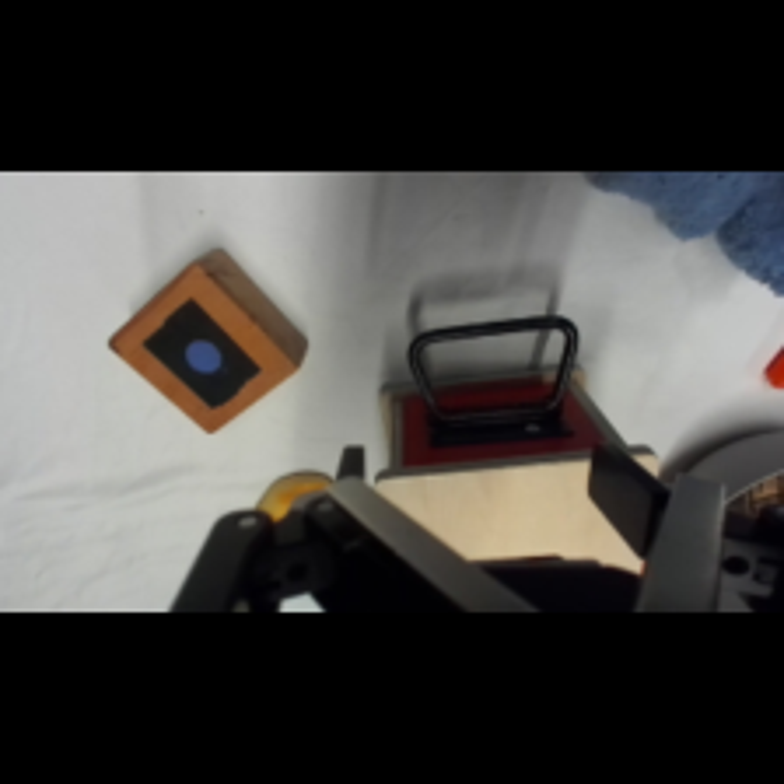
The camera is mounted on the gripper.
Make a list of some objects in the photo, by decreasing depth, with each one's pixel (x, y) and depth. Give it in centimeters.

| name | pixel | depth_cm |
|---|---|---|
| yellow round object | [285, 495] | 36.4 |
| orange wooden block | [211, 341] | 27.2 |
| blue cloth | [743, 211] | 22.4 |

